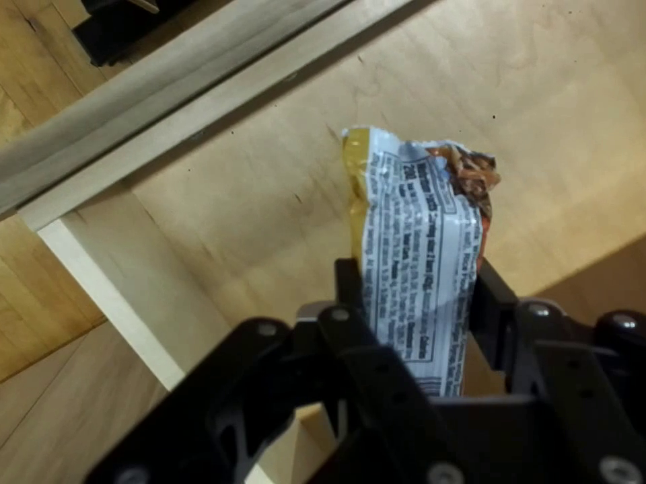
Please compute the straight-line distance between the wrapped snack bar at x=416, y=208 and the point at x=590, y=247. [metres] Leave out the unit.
0.253
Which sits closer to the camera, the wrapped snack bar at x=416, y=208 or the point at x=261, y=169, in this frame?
wrapped snack bar at x=416, y=208
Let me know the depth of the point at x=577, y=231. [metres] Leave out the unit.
0.336
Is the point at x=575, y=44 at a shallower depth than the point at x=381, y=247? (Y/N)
N.
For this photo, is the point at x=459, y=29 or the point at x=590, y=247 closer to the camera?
point at x=459, y=29
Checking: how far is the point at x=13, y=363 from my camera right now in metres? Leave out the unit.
1.110
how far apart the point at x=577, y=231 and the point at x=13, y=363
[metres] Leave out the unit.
1.199
